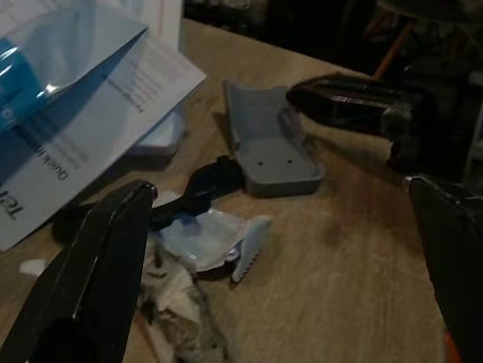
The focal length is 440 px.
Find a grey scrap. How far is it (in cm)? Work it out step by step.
Pixel: (188, 344)
Edges: (147, 324), (206, 299)
Size in pixels = √((206 − 147)² + (324 − 299)²) = 64 px
Actual size ≈ 2.5 cm
Distance = focal length × actual size ÷ size in pixels = 440 × 2.5 ÷ 64 = 17.2 cm
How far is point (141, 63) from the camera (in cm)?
25.4
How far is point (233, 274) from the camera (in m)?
0.199
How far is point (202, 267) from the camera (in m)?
0.200
